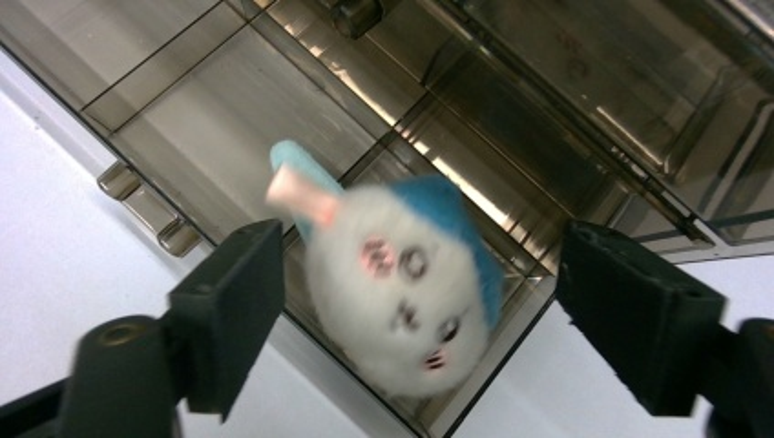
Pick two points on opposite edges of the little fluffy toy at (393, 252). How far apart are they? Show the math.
Physical size ≈ 4.4 cm
Endpoints: (308, 290), (470, 219)
Apparent size = √((470 - 308)² + (290 - 219)²) = 177 px
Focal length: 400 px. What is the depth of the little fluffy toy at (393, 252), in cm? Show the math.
Depth = focal length × physical size / apparent size = 400 × 4.4 / 177 = 9.9 cm
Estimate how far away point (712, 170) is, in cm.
7.4
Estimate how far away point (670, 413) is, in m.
0.07
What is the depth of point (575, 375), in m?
0.15
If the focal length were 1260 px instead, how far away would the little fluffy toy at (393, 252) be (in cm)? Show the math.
Depth = focal length × physical size / apparent size = 1260 × 4.4 / 177 = 31.3 cm
